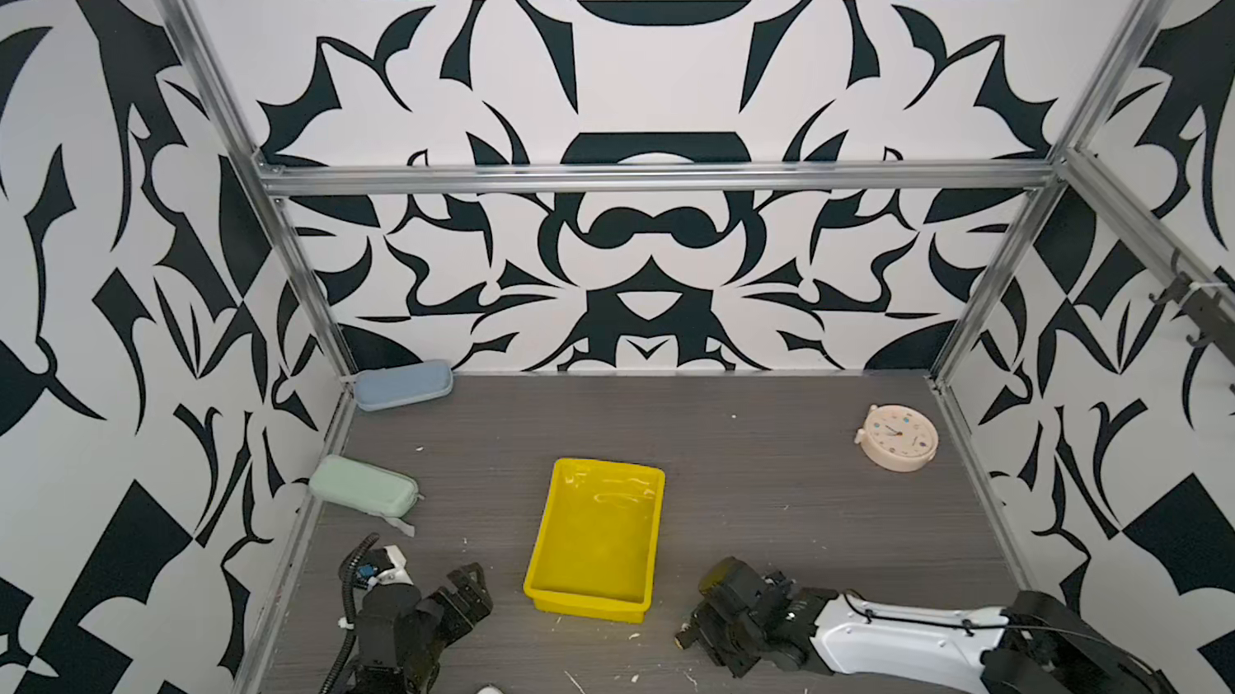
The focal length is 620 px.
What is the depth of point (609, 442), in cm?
115.8
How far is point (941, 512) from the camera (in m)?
1.074
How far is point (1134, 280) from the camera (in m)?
0.824
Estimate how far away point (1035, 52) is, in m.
0.848
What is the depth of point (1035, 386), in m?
1.012
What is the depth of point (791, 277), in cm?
112.0
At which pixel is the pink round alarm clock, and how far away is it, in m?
(895, 438), 1.100 m
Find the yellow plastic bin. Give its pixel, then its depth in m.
(595, 550), 0.973 m
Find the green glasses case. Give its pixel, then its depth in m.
(345, 480), 1.041 m
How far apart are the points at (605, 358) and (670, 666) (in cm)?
61.9
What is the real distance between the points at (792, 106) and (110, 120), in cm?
85.0
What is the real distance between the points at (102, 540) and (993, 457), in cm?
134.5
